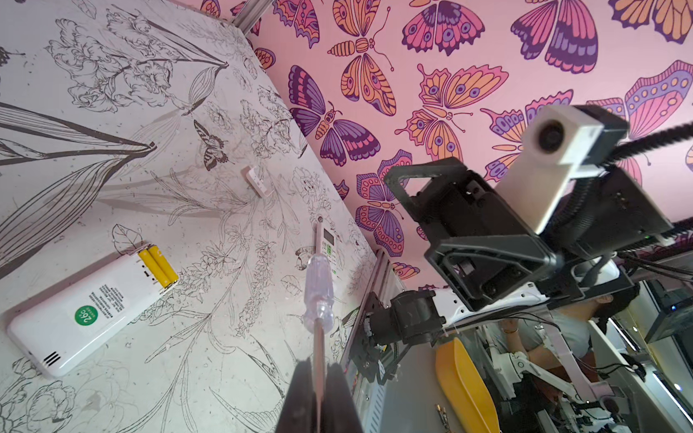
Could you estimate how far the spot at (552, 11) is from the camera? approx. 62.2 centimetres
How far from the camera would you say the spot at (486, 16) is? approx. 65.1 centimetres
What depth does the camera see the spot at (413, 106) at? approx. 74.3 centimetres
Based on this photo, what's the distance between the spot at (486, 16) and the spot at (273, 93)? approx. 51.4 centimetres
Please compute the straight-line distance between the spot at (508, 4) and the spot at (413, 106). approx. 25.6 centimetres
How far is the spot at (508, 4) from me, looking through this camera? approx. 63.5 centimetres
